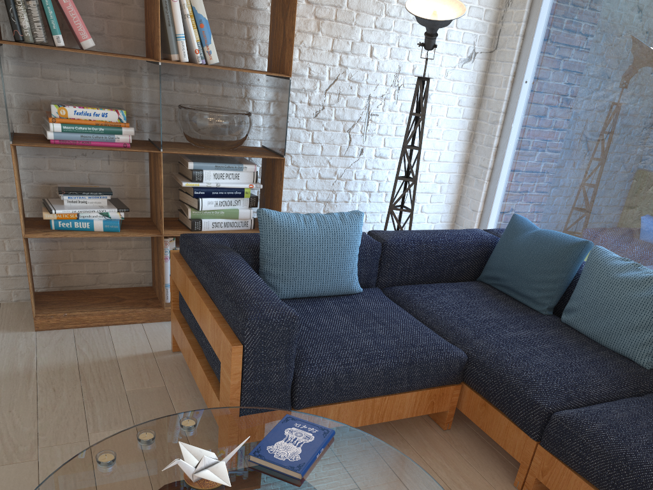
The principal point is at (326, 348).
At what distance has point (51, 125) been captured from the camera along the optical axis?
2.55m

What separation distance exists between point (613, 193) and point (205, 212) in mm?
2292

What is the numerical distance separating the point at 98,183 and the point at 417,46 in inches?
83.6

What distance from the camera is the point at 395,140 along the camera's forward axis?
373cm

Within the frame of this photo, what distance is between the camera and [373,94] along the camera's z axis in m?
3.52

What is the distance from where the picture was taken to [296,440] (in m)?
1.58

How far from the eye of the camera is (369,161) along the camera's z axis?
3.72 metres

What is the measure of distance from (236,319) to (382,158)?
2325 millimetres

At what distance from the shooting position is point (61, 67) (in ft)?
9.11

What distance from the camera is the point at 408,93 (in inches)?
142

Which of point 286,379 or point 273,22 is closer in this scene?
point 286,379

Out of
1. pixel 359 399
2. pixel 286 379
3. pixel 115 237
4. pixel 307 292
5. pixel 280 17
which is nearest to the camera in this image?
pixel 286 379

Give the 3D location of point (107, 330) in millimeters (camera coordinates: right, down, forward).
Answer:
(-1180, -96, 2994)

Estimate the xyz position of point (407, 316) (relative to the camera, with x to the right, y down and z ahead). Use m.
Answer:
(0.38, -0.15, 2.59)

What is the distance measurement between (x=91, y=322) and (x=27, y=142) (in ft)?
3.03

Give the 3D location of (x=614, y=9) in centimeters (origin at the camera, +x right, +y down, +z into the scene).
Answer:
(157, -185, 302)

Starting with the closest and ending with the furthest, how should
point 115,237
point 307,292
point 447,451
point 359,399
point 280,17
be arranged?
point 359,399 → point 447,451 → point 307,292 → point 280,17 → point 115,237

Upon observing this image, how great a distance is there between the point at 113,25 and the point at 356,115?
4.82 feet

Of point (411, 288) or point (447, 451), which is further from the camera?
point (411, 288)

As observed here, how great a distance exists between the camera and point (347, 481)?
1.48m

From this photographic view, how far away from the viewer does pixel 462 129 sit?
3912 mm

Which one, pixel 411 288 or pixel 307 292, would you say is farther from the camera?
pixel 411 288

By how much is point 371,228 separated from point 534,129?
1.22 m
